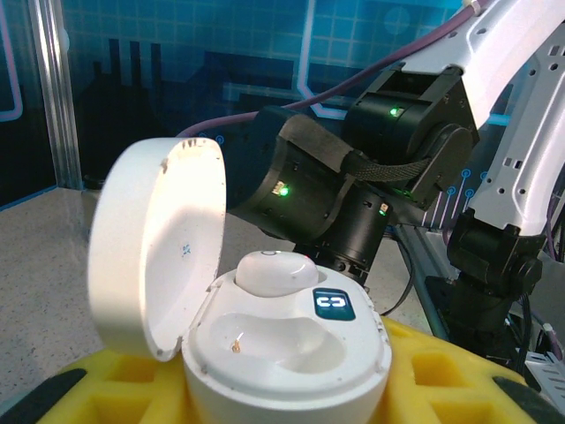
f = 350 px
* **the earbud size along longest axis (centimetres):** 2.0
